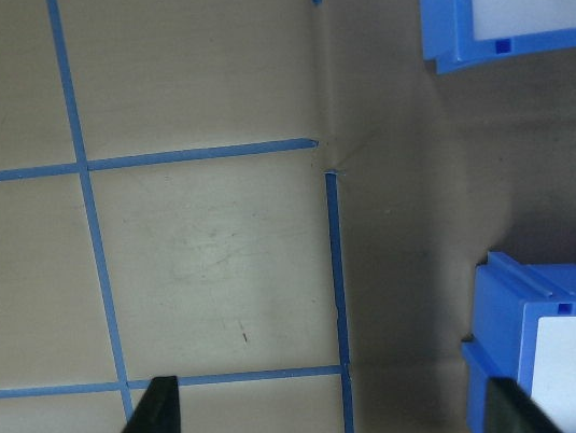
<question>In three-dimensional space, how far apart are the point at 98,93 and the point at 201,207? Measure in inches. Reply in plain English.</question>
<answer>About 5.8 in, straight-line.</answer>
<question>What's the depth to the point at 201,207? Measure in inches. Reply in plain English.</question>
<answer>19.7 in or so.</answer>
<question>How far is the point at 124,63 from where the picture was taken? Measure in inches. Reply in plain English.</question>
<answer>18.7 in, roughly.</answer>
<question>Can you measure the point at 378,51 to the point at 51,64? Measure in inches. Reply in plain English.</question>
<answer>The distance is about 12.2 in.</answer>
